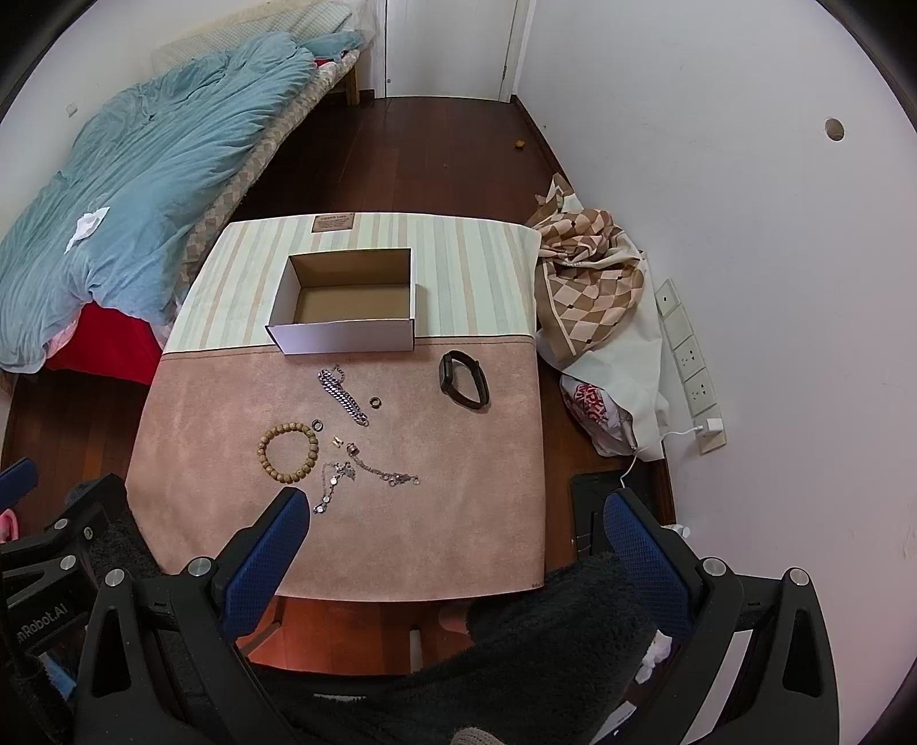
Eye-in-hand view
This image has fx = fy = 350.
### In camera-relative terms, what left/right, up/down and forward/back movement carries the white cardboard box located at x=339, y=301 to the position of the black watch located at x=447, y=379?
1. right: 15.6 centimeters; up: 11.3 centimeters; back: 4.6 centimeters 2. left: 15.6 centimeters; down: 11.3 centimeters; back: 4.6 centimeters 3. right: 15.6 centimeters; down: 11.3 centimeters; back: 4.6 centimeters 4. left: 15.6 centimeters; up: 11.3 centimeters; back: 4.6 centimeters
3

### Is the black watch located at x=447, y=379 too wide for the fingers, given they open to 10 centimeters?
1. Yes 2. No
2

